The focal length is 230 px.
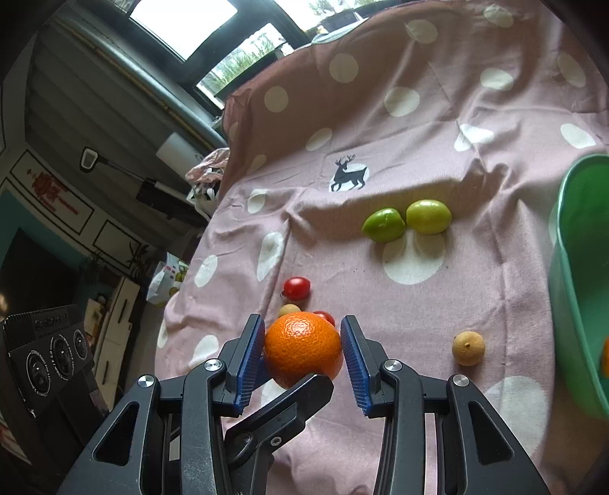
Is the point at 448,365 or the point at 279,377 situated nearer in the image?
the point at 279,377

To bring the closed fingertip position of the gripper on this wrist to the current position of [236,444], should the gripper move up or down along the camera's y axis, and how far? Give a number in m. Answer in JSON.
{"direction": "down", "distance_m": 0.032}

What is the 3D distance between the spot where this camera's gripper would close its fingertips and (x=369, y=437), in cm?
12.2

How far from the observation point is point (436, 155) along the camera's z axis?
24.8 centimetres

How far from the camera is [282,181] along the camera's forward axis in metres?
0.45

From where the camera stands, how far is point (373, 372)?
7.4cm

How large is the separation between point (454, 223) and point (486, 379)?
0.503 feet

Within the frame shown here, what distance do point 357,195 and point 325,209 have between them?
4.5 cm

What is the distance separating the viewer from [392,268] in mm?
226

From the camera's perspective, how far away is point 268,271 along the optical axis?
28.6 cm

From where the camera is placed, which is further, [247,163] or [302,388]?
[247,163]

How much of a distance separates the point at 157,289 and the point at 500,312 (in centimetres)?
111.3

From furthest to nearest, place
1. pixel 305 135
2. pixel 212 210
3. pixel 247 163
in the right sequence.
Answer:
pixel 212 210, pixel 247 163, pixel 305 135

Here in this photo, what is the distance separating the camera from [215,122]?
1066mm

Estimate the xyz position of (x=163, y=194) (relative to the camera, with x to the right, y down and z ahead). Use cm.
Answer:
(-81.9, -39.4, 115.6)

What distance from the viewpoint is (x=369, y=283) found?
234mm

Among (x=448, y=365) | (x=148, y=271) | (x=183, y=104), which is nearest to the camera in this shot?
(x=448, y=365)

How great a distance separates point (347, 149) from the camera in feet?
1.25

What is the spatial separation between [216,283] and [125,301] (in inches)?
74.26

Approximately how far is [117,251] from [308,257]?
2364 millimetres

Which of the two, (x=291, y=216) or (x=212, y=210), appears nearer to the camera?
(x=291, y=216)

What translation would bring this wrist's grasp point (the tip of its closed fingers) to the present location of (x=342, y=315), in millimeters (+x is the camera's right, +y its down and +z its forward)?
(39, 18, 104)

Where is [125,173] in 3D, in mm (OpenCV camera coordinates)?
(-1074, -532, 1034)

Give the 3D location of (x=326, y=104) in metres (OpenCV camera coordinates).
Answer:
(0.050, -0.348, 0.436)

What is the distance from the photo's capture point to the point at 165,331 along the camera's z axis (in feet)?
1.40

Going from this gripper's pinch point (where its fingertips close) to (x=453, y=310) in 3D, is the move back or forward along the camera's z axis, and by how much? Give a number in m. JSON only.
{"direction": "forward", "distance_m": 0.038}

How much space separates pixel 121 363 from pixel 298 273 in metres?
2.07
